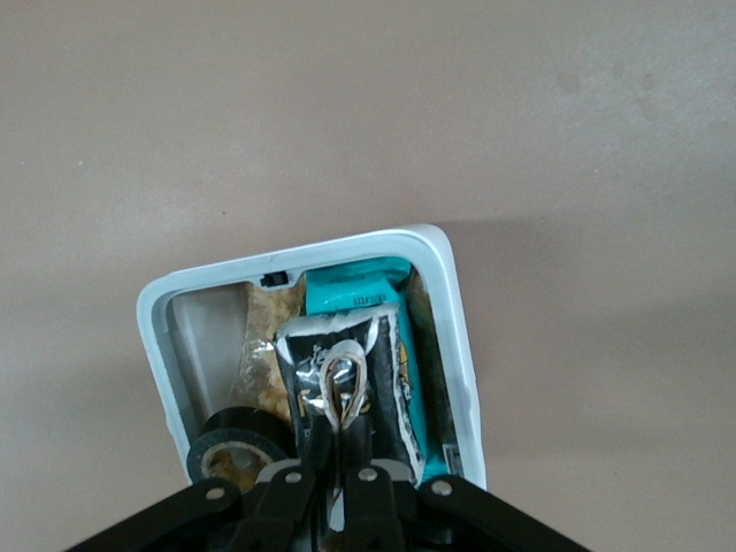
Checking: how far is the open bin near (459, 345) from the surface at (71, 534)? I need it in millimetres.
448
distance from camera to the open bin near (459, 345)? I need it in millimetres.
182
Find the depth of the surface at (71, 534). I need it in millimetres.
415
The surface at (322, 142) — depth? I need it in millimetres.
298
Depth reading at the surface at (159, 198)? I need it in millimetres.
332
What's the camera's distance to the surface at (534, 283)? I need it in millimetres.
286
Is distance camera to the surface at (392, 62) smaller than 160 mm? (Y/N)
N
